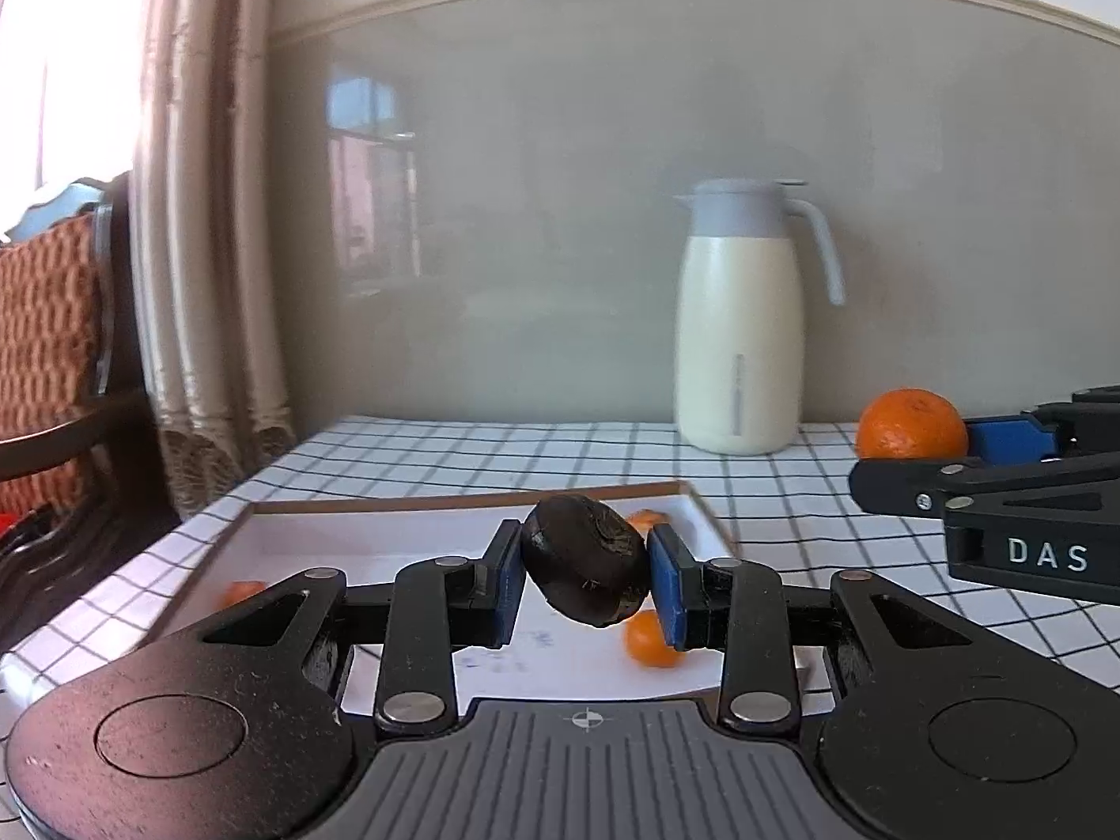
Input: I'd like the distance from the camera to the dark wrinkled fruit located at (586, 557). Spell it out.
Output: thirteen centimetres
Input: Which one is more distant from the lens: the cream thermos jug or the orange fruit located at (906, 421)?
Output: the cream thermos jug
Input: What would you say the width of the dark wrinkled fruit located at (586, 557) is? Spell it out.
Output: three centimetres
